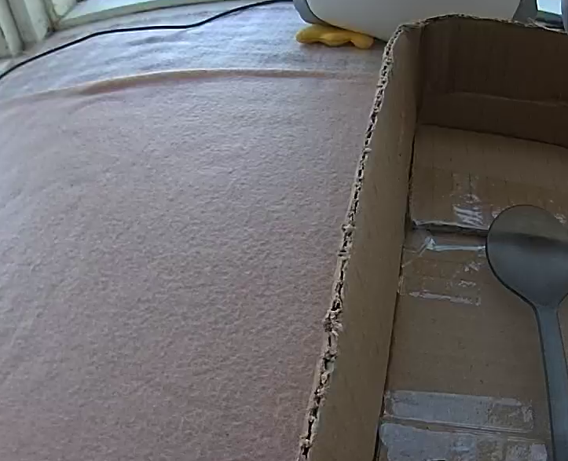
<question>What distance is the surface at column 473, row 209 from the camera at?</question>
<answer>0.187 meters.</answer>
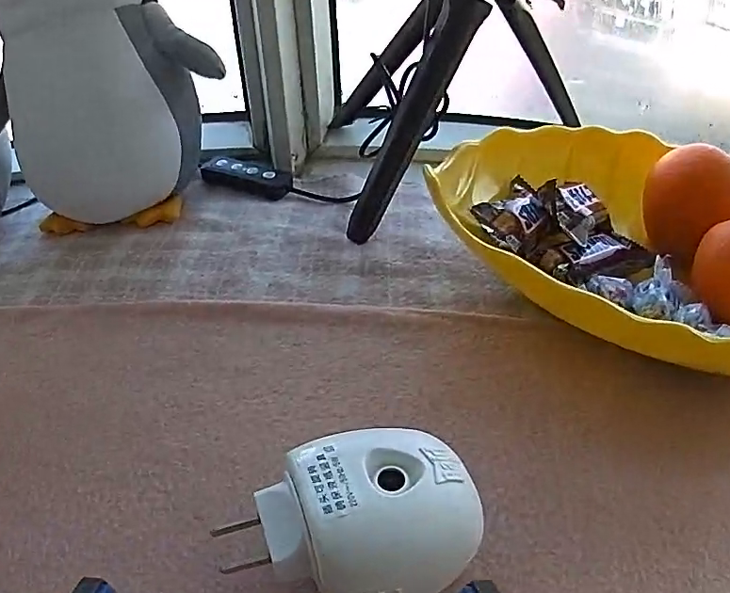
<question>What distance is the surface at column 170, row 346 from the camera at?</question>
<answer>0.272 meters.</answer>
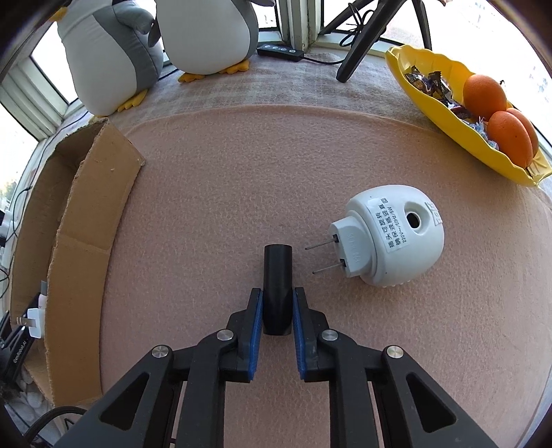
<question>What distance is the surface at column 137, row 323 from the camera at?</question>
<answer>0.132 meters.</answer>
